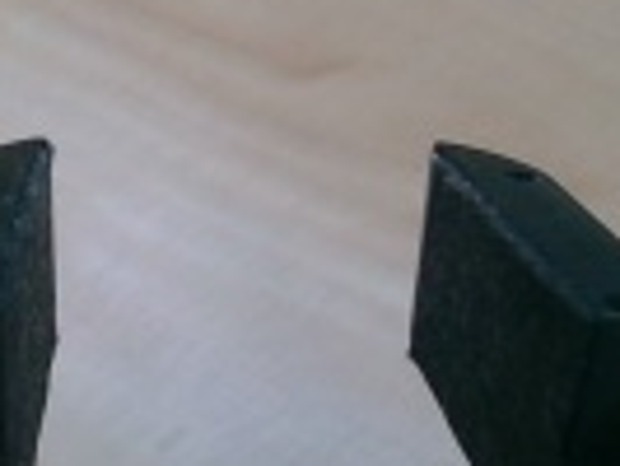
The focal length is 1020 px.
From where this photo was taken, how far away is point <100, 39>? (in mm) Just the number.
202
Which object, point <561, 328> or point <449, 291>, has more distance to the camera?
point <449, 291>
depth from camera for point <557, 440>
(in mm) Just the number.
80
